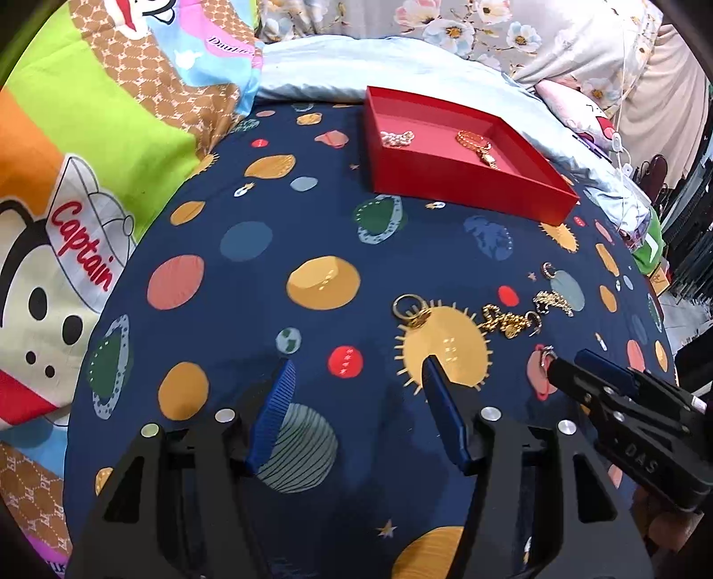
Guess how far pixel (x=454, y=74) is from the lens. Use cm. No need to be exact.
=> 66
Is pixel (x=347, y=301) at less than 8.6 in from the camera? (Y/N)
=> Y.
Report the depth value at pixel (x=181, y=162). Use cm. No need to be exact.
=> 23
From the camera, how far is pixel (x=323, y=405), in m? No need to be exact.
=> 0.14
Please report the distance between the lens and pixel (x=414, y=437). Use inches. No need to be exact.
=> 5
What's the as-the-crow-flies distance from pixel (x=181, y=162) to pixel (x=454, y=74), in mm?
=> 886
